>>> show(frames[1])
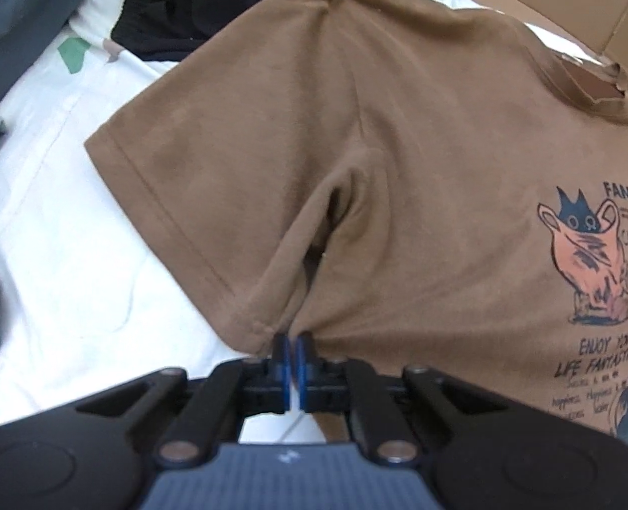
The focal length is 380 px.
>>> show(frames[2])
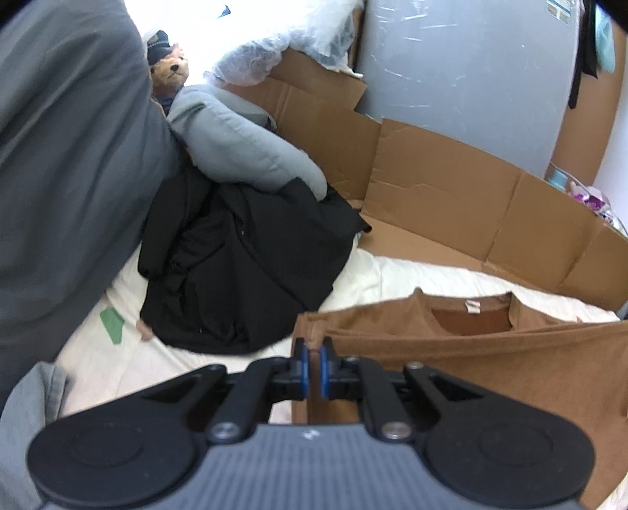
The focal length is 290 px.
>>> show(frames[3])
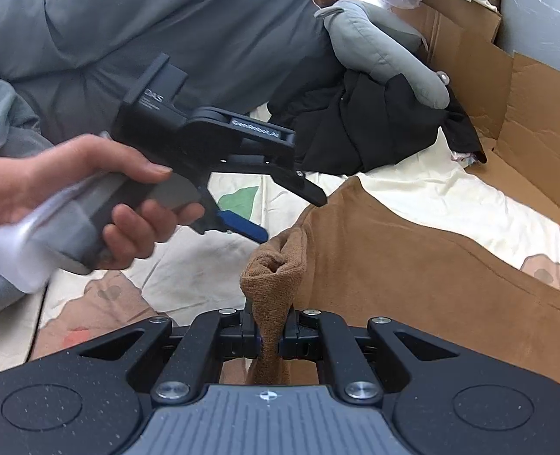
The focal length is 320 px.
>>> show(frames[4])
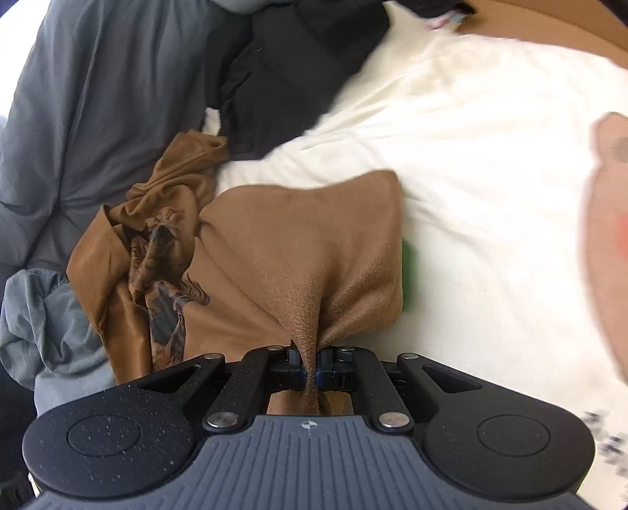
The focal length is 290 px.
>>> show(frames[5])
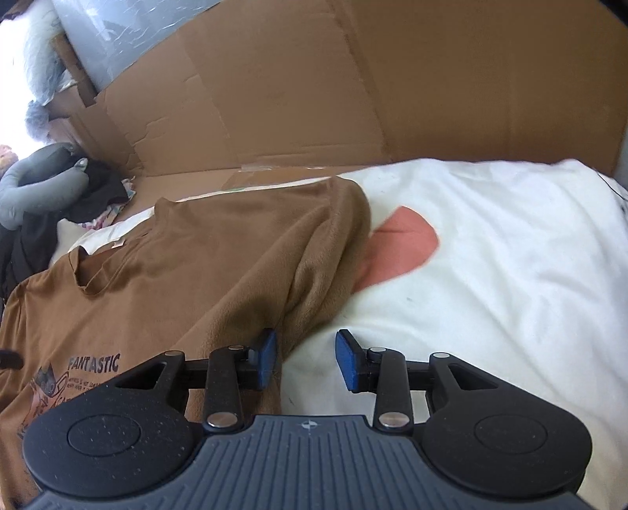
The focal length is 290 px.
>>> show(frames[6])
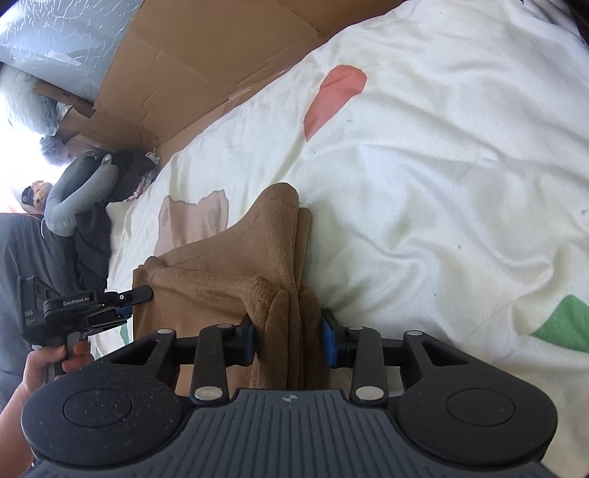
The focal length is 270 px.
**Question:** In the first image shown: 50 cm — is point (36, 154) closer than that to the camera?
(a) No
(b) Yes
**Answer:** (b)

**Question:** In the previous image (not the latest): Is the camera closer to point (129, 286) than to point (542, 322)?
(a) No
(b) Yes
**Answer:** (a)

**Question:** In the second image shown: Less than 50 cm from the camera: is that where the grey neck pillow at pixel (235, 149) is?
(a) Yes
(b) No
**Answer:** (a)

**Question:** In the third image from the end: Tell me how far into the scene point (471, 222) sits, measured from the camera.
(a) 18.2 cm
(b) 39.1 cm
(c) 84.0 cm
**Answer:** (a)

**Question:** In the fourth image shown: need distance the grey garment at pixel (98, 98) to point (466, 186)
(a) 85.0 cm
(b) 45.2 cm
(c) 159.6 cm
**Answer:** (b)

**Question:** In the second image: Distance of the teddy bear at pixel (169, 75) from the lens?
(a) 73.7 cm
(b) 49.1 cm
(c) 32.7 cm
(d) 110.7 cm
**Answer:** (c)

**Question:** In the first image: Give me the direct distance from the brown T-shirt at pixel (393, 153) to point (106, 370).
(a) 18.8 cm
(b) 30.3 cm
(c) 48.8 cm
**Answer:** (a)

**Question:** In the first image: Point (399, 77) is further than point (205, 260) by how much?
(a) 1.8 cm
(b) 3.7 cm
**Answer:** (b)

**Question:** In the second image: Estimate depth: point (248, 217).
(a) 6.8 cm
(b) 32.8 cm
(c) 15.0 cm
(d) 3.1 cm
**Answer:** (b)

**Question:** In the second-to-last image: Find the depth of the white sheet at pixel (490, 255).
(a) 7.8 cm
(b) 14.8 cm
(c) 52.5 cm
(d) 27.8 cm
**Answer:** (b)

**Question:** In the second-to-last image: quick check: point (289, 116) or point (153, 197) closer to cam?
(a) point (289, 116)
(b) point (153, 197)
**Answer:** (a)

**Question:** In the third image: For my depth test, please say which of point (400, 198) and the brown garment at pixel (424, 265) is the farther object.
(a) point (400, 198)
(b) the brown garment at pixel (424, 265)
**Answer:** (a)

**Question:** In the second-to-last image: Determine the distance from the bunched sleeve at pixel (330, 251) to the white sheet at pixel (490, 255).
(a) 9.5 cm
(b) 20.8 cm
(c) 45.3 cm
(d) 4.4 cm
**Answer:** (a)

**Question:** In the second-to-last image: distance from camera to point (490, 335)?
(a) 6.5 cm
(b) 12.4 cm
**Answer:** (b)

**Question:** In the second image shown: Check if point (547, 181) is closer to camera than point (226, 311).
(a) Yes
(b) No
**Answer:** (b)

